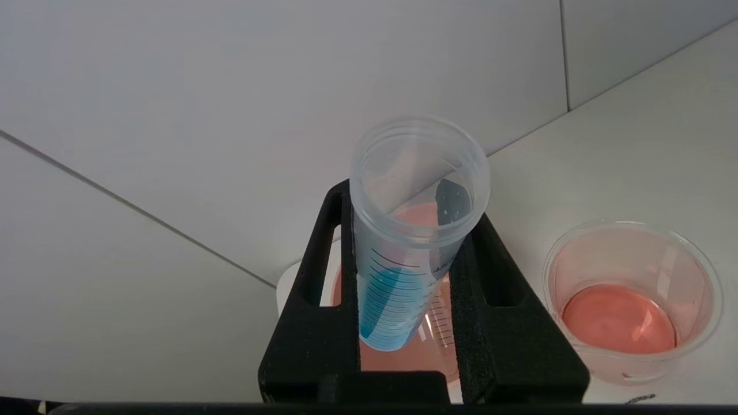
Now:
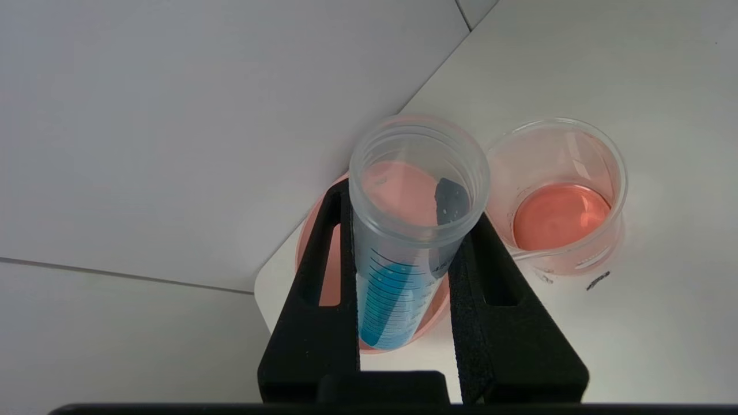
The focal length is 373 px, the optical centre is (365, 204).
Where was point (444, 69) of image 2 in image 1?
[532, 138]
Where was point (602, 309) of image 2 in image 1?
out of view
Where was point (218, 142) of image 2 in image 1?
[306, 138]
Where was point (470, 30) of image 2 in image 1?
[569, 110]
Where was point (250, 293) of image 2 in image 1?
[273, 286]
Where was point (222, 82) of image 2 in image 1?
[333, 85]
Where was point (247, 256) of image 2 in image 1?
[284, 250]
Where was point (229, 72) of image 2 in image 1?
[343, 79]
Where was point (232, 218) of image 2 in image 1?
[287, 210]
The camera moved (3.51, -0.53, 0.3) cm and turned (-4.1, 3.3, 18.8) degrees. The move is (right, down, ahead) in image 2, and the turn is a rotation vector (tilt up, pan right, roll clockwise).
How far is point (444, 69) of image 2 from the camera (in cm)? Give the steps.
In image 1: (532, 138)
Lens distortion: small
Without the rotation = (532, 138) rotated by (4.1, -3.3, -18.8) degrees = (476, 65)
Disparity in x = 476 - 444 = 32 px
Pixels from centre = 476 - 365 = 111 px
Depth = (focal length × move right - pixels from centre × move ahead) / disparity = (373 × 3.51 - 111 × 0.3) / 32 = (1309.23 - 33.3) / 32 = 1275.93 / 32 = 39.9 cm
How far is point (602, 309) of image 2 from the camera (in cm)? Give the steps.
In image 1: out of view, so can't triangulate
Depth by eye ≈ 26.6 cm
